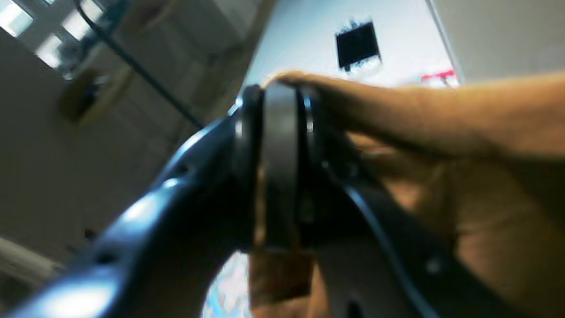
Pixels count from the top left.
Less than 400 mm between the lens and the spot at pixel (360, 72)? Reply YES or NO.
NO
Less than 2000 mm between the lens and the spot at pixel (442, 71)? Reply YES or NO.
YES
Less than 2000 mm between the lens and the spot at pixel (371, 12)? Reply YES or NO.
YES
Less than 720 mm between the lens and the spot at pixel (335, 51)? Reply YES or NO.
NO
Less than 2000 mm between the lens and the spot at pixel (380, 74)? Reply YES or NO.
YES
